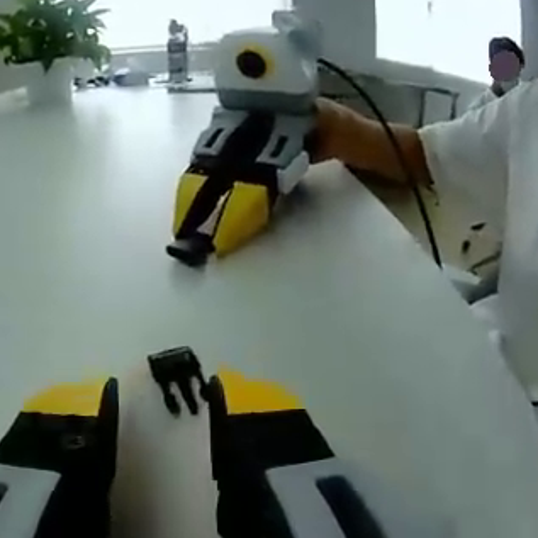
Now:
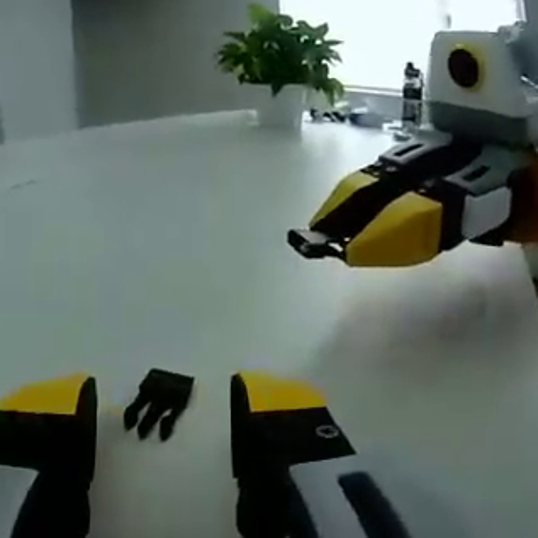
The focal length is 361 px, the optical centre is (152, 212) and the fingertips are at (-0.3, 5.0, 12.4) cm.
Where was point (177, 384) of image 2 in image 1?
[178, 358]
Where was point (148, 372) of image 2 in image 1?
[147, 362]
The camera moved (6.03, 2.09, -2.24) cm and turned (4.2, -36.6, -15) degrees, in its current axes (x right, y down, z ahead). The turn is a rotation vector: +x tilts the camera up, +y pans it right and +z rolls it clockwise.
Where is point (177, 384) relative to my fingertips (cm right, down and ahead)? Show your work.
In image 1: (178, 358)
Lens distortion: noticeable, but triangulation still works here
Without the rotation = (178, 358) rotated by (-4.2, 36.6, 15) degrees = (402, 474)
Parallax in x = 402 - 177 = 225 px
Pixels from centre = 402 - 152 = 250 px
Depth = (focal length * move right - pixels from centre * move ahead) / parallax = (361 * 6.03 - 250 * (-2.24)) / 225 = (2176.83 - (-560)) / 225 = 2736.83 / 225 = 12.2 cm
Right of the camera ≈ 0.9 cm
Down from the camera ≈ 6.3 cm
Offset = (right, down, depth) - fingertips = (0.9, 6.3, 12.2) - (-0.3, 5.0, 12.4) = (1.2, 1.3, -0.2) cm
Between the fingers? maybe
